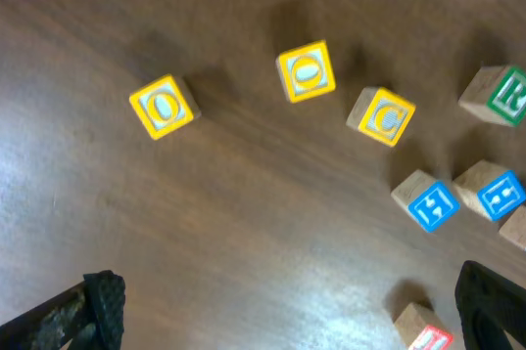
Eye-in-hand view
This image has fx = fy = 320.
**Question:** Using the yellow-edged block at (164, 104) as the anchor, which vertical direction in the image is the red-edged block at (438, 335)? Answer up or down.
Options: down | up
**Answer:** down

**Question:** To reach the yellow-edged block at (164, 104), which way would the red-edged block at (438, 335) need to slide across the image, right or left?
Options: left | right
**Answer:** left

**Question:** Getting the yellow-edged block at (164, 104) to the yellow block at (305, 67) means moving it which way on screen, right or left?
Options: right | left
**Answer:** right

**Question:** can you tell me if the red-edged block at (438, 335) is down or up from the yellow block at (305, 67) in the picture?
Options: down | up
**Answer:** down

